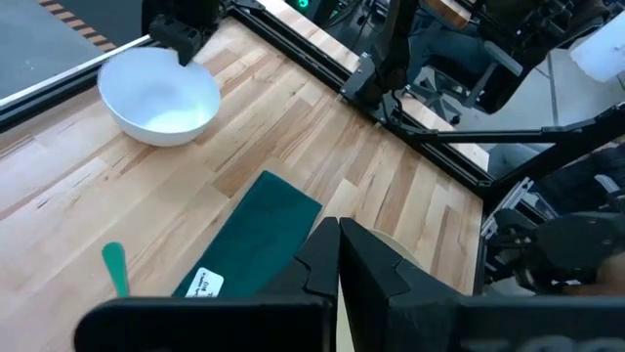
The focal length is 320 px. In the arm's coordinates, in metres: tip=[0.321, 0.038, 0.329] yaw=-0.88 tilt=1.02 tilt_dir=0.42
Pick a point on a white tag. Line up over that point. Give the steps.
White tag: pixel (205, 287)
Where the gripper would land: below the picture
Gap right in the picture ≈ -0.017 m
Gap up in the picture ≈ 0.069 m
Picture right, in the arm's axes = (cos(yaw), sin(yaw)) = (cos(-0.88), sin(-0.88)) = (0.637, -0.771)
Picture up, in the arm's axes = (-sin(yaw), cos(yaw)) = (0.771, 0.637)
Move = gap right × picture right + gap up × picture up = -0.017 × (0.637, -0.771) + 0.069 × (0.771, 0.637) = (0.042, 0.057) m
New position = tip + move = (0.321, 0.038) + (0.042, 0.057) = (0.363, 0.095) m
Length of the move = √(0.042² + 0.057²) = 0.071 m
Lined up before moving (within 0.02 m)? 0.071 ≥ 0.02, so no
